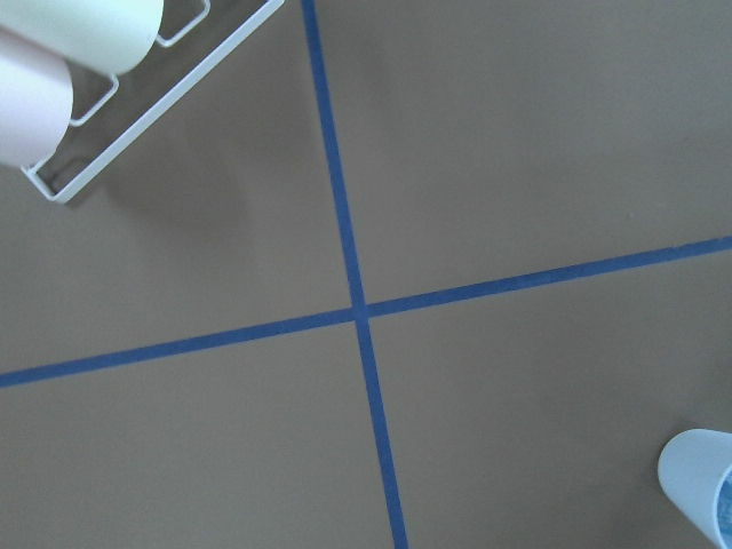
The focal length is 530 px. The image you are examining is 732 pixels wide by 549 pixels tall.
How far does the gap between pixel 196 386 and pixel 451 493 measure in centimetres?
20.0

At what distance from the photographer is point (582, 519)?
38.1 centimetres

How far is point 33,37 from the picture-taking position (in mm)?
278

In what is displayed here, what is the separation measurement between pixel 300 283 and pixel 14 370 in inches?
8.68

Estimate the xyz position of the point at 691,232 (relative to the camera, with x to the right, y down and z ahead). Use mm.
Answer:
(237, -33, 388)

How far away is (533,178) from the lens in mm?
391

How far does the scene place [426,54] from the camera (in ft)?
1.298

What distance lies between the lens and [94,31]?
0.936 ft

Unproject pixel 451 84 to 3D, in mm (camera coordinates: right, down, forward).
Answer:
(63, -144, 395)

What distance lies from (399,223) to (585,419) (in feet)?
0.639

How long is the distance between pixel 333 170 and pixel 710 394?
31.8 centimetres

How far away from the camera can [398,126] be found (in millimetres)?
394

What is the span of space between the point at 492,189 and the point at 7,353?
0.378 metres

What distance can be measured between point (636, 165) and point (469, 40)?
15.4cm

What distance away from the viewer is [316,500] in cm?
38.4

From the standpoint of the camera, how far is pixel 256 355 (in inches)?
15.29

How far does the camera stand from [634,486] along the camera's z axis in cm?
38.1

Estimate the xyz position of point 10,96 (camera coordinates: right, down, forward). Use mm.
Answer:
(-186, -95, 277)
